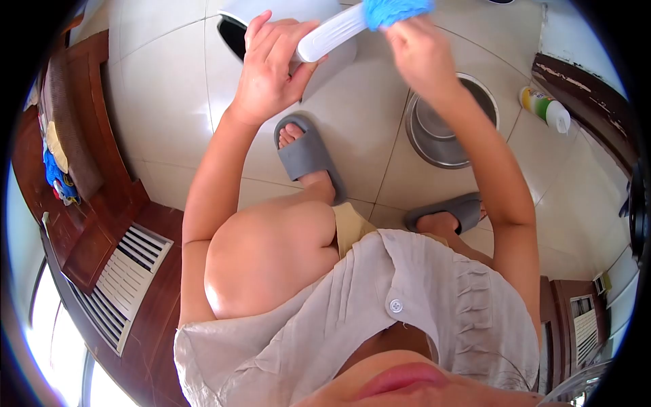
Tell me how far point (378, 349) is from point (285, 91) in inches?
11.81

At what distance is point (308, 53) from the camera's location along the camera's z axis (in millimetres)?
165

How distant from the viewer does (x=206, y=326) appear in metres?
0.14

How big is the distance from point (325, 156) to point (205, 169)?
30.8cm

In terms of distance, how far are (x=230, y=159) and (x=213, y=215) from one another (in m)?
0.08

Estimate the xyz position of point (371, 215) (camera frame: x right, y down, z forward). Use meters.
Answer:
(0.131, 0.014, 0.610)

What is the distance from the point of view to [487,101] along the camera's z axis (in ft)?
0.85

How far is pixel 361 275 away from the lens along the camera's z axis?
0.18 meters

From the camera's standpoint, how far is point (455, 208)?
49.7cm

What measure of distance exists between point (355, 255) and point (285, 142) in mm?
374

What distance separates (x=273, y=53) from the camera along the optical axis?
15.1cm

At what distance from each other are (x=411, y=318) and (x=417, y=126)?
387 millimetres

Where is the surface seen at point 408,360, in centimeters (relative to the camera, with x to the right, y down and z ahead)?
(4.5, 8.4, 8.9)

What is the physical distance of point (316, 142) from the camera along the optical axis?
18.34 inches

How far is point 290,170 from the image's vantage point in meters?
0.48

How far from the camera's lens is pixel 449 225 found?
0.49 meters

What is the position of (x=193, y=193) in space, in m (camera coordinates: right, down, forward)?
(-0.186, -0.025, 0.245)
